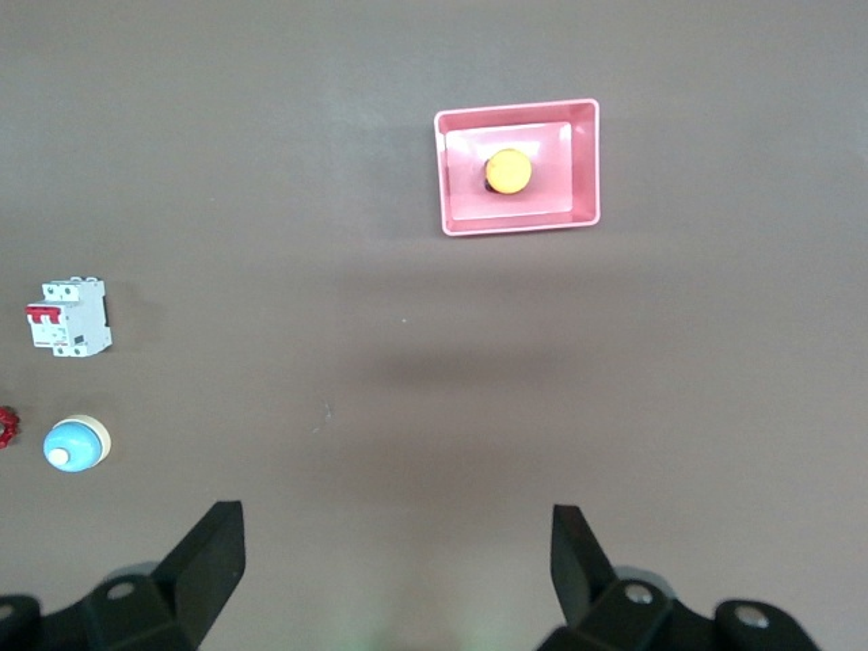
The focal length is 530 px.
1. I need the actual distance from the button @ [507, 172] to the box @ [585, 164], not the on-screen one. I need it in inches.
3.5 in
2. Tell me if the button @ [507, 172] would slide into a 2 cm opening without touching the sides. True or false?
False
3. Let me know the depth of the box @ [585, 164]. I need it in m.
0.494 m
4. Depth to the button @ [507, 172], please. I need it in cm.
45.5 cm
